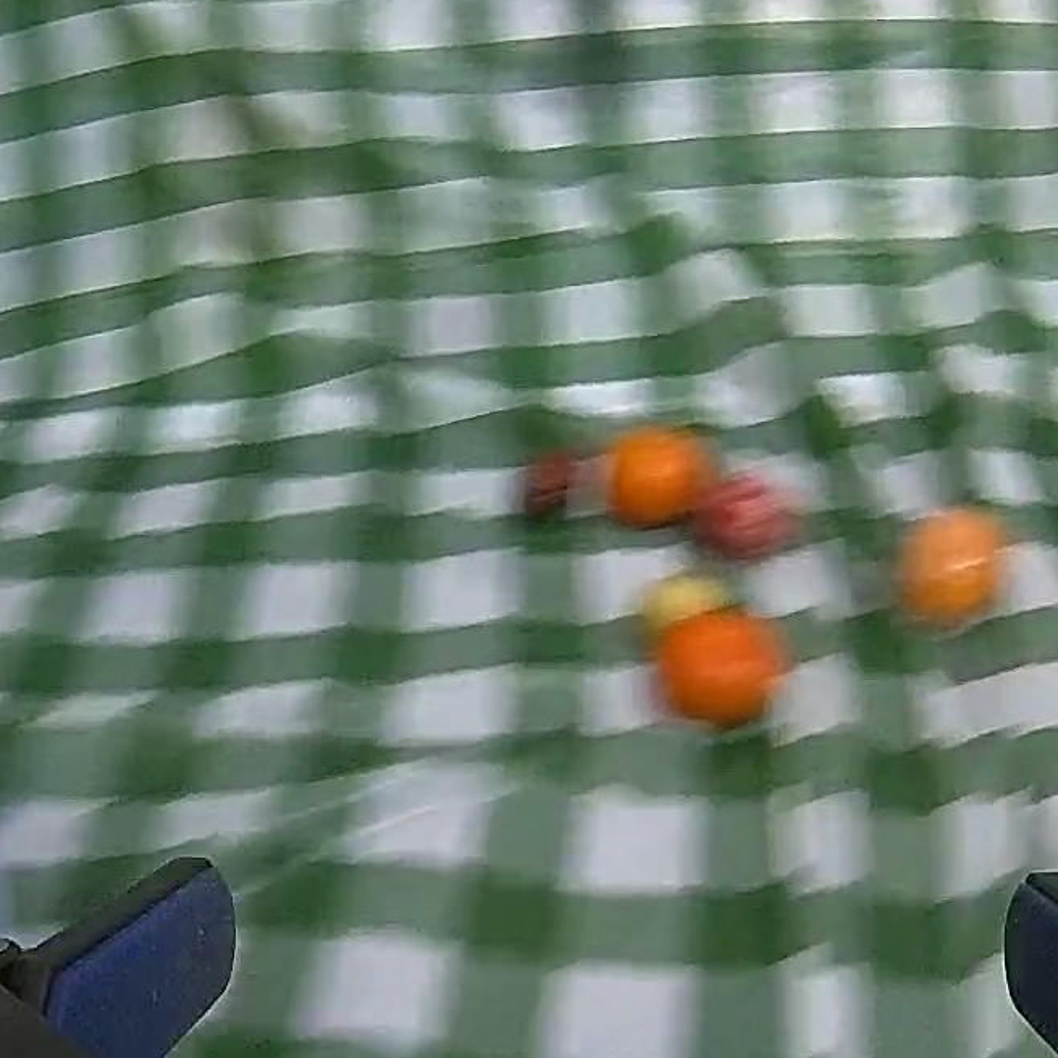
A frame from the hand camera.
How much is the width of the orange at (716,658)? Round it.
4 centimetres
Give me the depth of the orange at (716,658). Round it.
36 centimetres
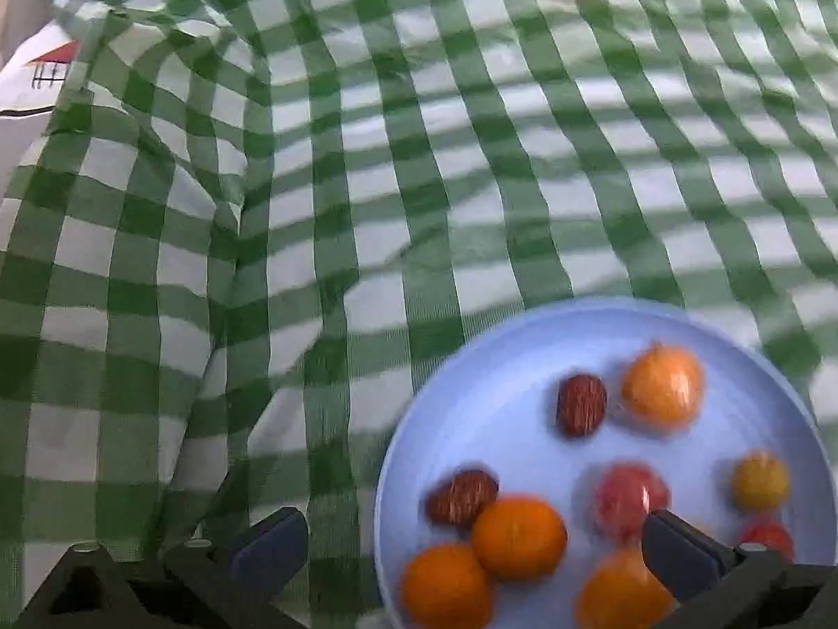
How much is the width of the fruit at (518,537)? Round it.
4 centimetres
Give me the depth of the fruit at (518,537). Round it.
19 centimetres
